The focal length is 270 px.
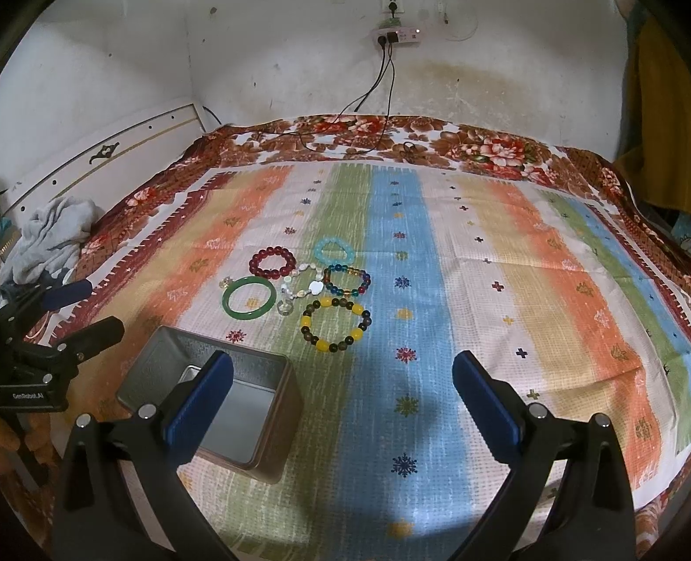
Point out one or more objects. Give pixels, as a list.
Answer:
- green bangle [249,297]
- dark red bead bracelet [273,262]

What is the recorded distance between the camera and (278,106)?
1010mm

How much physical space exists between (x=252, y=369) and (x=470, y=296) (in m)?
0.280

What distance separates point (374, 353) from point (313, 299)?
4.39 inches

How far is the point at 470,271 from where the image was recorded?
0.370 metres

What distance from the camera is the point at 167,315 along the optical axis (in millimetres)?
311

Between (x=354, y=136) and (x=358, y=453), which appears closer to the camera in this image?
(x=358, y=453)

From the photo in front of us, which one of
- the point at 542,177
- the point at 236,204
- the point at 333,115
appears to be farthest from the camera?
the point at 333,115

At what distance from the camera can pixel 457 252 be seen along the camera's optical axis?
1.330 ft

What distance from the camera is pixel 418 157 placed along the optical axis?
0.784 m

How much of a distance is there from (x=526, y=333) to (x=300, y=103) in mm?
1185

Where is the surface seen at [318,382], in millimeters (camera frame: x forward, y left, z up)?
(254, 27, -101)

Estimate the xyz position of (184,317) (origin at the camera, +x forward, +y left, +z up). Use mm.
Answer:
(310, 213, -50)

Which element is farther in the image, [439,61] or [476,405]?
[439,61]

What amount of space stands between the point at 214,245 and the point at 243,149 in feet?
2.035

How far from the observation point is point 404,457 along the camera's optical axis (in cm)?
18.8

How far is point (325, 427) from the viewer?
216 millimetres

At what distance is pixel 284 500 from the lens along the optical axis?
0.529ft
